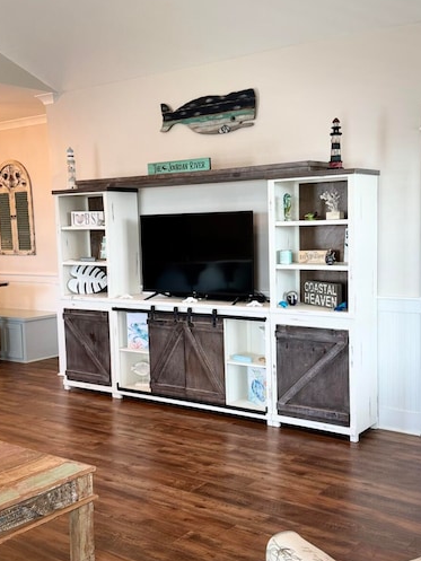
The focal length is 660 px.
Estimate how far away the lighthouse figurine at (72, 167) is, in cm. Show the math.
Edges: (70, 147), (72, 189)
Physical size: about 37.0 cm
Size in the image = sqrt((72 - 70)^2 + (189 - 147)^2) = 42 px
Distance from the camera = focal length * physical size / size in the image = 660 * 37.0 / 42 = 581.4 cm
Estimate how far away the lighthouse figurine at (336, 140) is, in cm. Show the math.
Edges: (336, 117), (336, 168)
Physical size: about 33.5 cm
Size in the image = 168 - 117 = 51 px
Distance from the camera = focal length * physical size / size in the image = 660 * 33.5 / 51 = 433.5 cm
